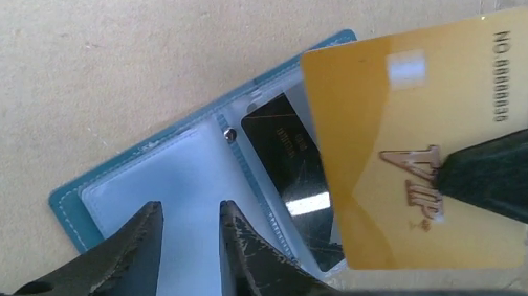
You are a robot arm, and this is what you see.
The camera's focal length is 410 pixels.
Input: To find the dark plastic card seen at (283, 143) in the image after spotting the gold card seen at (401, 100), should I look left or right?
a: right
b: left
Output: b
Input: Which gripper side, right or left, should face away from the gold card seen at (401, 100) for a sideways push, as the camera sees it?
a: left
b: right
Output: a
